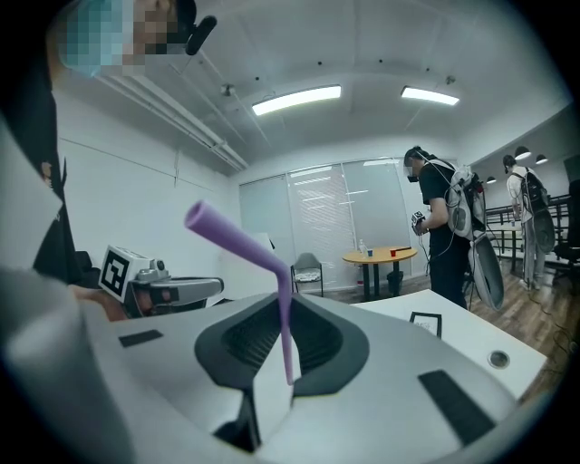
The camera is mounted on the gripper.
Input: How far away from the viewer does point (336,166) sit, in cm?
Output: 241.5 centimetres
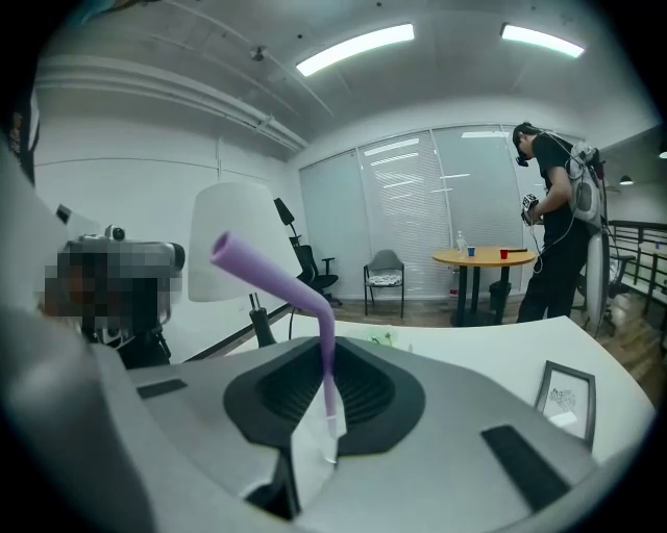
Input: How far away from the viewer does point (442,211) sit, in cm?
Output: 173.6 centimetres
